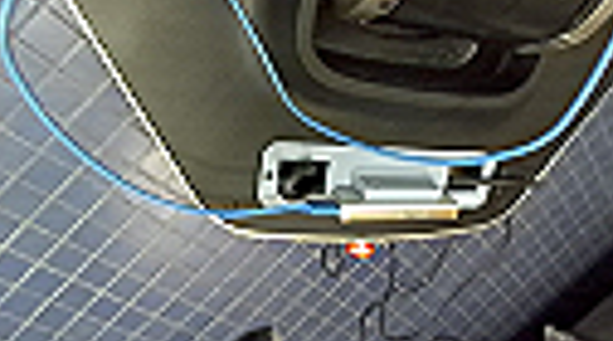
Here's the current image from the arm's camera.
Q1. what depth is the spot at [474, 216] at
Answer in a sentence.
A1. Measured from the camera, the spot at [474, 216] is 16.1 inches away.

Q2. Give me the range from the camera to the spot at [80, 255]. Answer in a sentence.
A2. The camera sees the spot at [80, 255] at a depth of 26.9 inches.

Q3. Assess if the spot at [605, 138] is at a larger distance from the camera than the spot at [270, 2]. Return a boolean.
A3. true

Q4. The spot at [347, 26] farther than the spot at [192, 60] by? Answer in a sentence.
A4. Compared with the spot at [192, 60], the spot at [347, 26] is farther from the lens by 2.5 inches.

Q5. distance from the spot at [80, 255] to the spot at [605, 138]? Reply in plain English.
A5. Straight-line distance, the spot at [80, 255] to the spot at [605, 138]: 42.1 inches.

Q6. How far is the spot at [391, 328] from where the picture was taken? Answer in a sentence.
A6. Measured from the camera, the spot at [391, 328] is 39.9 inches away.

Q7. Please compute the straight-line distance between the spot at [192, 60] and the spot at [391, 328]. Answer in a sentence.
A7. The distance of the spot at [192, 60] from the spot at [391, 328] is about 35.3 inches.

